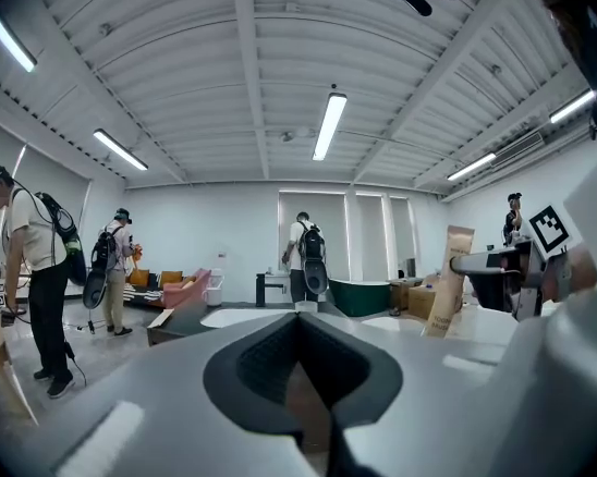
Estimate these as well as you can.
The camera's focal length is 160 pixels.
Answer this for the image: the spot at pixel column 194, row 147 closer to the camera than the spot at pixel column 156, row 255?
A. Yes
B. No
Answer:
A
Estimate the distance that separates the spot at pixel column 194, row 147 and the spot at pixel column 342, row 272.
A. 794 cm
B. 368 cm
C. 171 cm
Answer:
B
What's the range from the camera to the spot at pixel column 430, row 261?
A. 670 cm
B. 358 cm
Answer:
B
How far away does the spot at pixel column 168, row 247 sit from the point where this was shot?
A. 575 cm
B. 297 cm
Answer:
B
